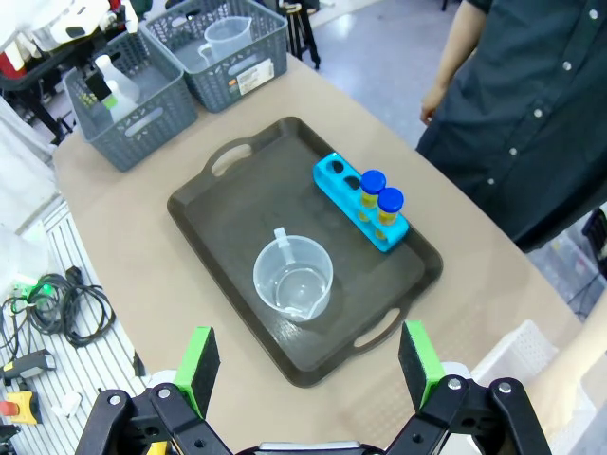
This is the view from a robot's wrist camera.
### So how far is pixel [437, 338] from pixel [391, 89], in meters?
1.750 m.

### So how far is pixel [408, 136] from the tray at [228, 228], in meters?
1.438 m.

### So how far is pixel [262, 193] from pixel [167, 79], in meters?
0.419 m.

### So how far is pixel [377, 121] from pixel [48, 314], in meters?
0.852 m.

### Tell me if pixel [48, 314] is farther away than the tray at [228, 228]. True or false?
True.

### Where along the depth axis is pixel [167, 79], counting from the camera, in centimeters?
72.1 cm.

